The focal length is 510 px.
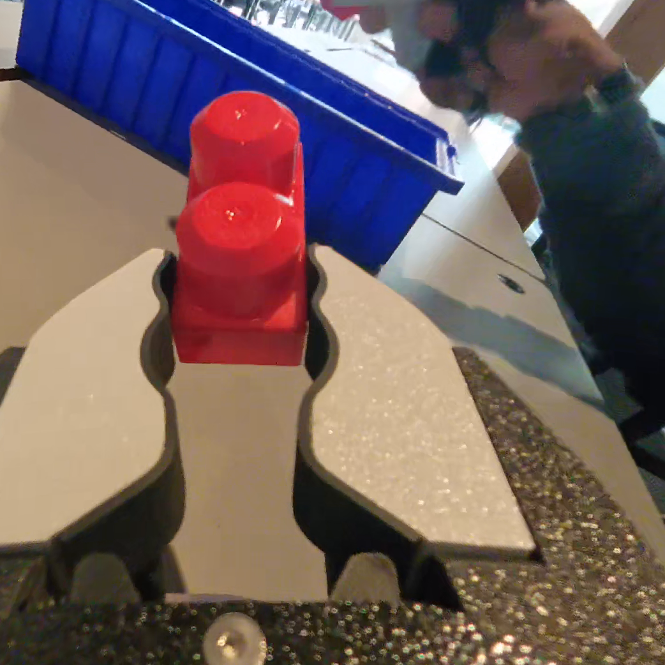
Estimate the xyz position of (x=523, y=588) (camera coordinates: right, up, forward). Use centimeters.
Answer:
(2.0, -2.8, 6.4)

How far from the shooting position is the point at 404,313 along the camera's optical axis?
0.10 m

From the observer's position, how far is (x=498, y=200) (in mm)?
1055

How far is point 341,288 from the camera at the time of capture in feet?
0.36

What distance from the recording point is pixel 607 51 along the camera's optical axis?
35.2cm

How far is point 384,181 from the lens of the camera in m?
0.41

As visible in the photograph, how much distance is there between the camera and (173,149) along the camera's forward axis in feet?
1.42

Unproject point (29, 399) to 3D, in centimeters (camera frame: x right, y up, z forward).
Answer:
(-4.8, -1.0, 7.4)

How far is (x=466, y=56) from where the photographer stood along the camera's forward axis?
34.4cm

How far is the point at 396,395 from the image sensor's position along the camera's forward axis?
0.282 feet

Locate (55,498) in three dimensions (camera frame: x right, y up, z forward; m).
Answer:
(-0.036, -0.021, 0.063)

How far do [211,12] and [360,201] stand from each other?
1.206 ft

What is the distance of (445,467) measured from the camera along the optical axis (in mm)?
76
